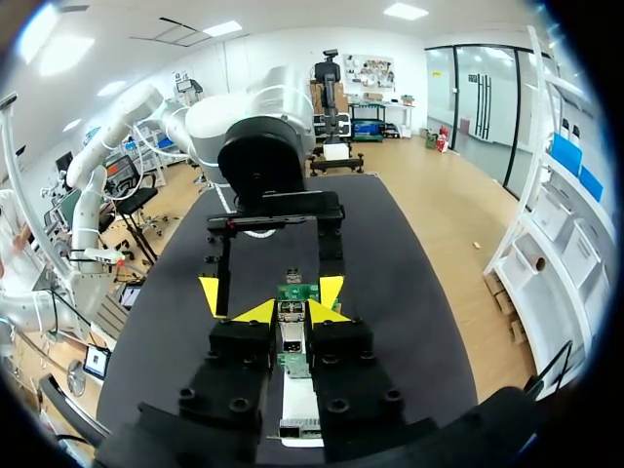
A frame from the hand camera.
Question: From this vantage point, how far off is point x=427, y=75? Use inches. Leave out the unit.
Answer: 115.4

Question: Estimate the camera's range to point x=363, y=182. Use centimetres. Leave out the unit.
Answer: 66.8

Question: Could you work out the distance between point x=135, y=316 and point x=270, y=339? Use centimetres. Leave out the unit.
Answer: 46.9

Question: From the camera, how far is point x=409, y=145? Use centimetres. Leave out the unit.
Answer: 321.5

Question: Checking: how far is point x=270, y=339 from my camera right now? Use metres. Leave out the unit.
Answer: 0.078

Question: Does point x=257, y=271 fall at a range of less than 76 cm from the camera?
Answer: yes

